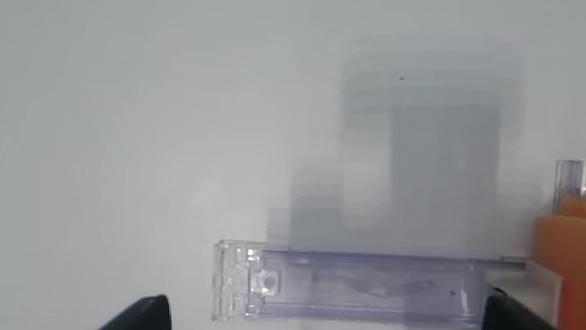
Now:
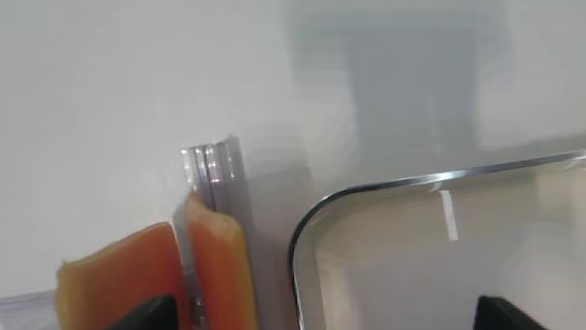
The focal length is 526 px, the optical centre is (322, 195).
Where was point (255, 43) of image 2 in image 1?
out of view
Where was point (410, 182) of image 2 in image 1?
out of view
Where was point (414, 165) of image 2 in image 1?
out of view
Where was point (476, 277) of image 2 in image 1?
out of view
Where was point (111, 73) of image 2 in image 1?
[518, 89]
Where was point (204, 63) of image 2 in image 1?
out of view
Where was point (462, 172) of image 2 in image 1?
out of view
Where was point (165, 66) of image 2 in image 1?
[563, 91]
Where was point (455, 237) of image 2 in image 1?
out of view
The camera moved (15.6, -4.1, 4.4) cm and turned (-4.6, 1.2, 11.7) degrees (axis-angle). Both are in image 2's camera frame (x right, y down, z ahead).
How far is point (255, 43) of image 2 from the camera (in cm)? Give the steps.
In image 1: out of view, so can't triangulate
Depth ≈ 20.6 cm
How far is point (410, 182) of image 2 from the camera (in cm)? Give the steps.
In image 1: out of view, so can't triangulate
Depth ≈ 20.9 cm
